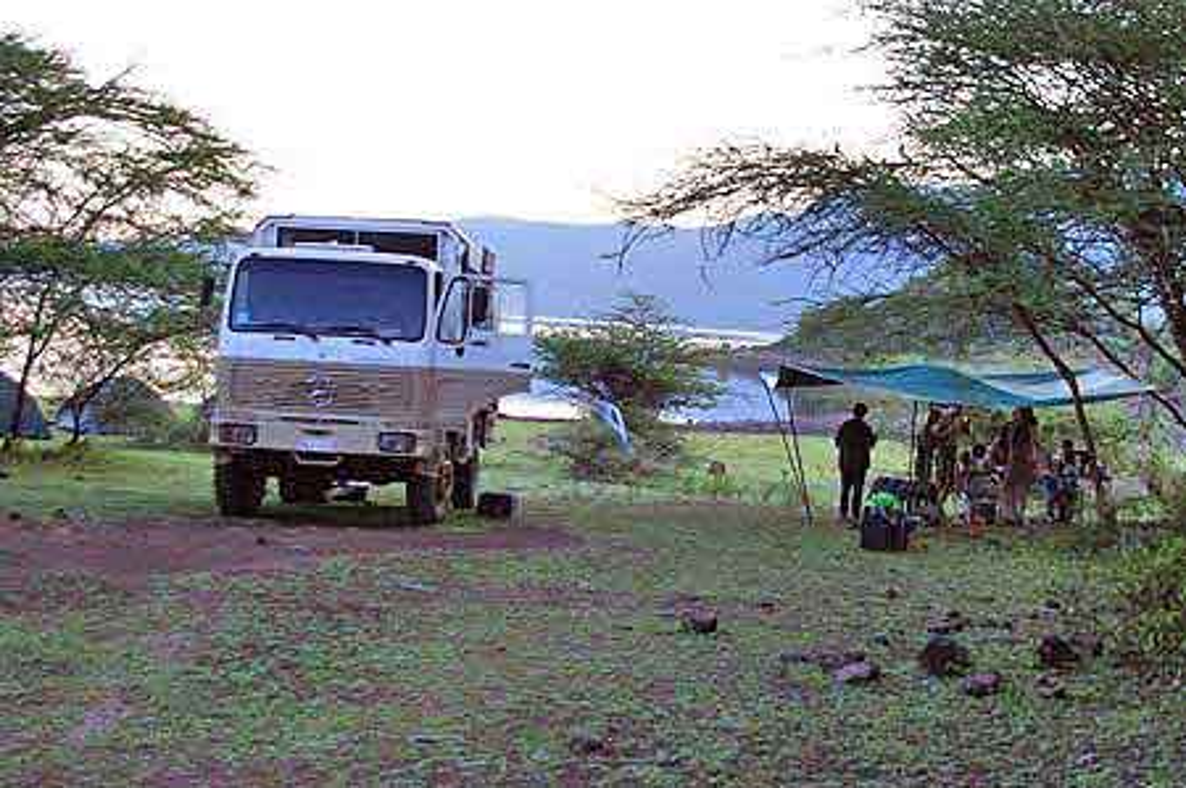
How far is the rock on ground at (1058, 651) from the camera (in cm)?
824.2
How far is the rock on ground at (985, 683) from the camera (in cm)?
753.9
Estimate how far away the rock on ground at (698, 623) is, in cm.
935.5
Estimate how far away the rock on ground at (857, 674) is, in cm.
780.9
